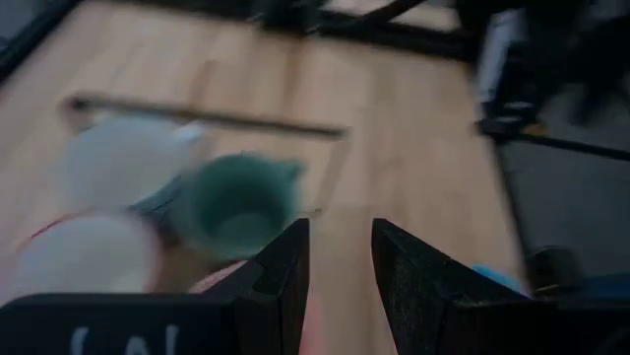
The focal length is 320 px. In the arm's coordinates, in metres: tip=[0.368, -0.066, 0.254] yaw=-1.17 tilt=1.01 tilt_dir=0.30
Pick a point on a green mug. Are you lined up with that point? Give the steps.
Green mug: pixel (234, 208)
Going straight down, the gripper lands: below the picture
Offset right in the picture ≈ -0.066 m
Offset up in the picture ≈ 0.118 m
Picture right, in the arm's axes = (cos(yaw), sin(yaw)) = (cos(-1.17), sin(-1.17)) = (0.390, -0.921)
Picture up, in the arm's axes = (-sin(yaw), cos(yaw)) = (0.921, 0.390)
Move = offset right · picture right + offset up · picture up = -0.066 · (0.390, -0.921) + 0.118 · (0.921, 0.390) = (0.083, 0.107) m
Target = tip + move = (0.368, -0.066) + (0.083, 0.107) = (0.451, 0.041) m
Length of the move = √(0.083² + 0.107²) = 0.135 m
Lined up (within 0.02 m)? 0.135 ≥ 0.02, so no
